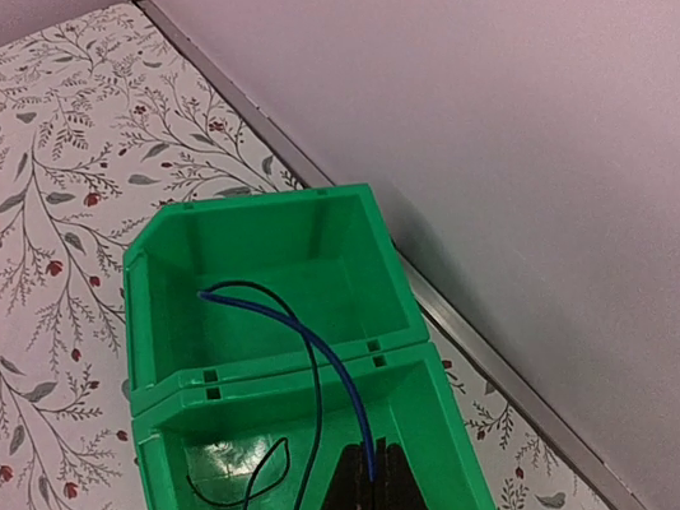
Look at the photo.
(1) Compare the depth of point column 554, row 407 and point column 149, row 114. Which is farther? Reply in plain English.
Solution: Point column 149, row 114, I'd say.
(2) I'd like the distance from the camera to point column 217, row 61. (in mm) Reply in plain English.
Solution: Its depth is about 490 mm.
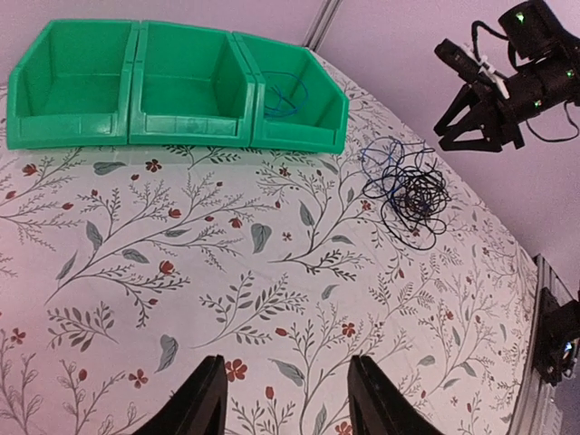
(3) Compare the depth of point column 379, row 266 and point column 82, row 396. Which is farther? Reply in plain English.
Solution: Point column 379, row 266, I'd say.
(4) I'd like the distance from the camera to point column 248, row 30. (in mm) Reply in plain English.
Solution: Its depth is about 547 mm.
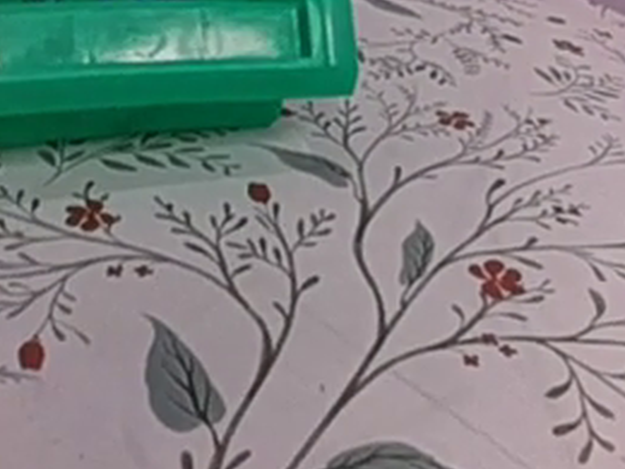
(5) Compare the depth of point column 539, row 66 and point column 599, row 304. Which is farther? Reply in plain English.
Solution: Point column 539, row 66, I'd say.
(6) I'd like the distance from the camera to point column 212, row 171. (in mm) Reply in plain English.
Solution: Its depth is about 229 mm.
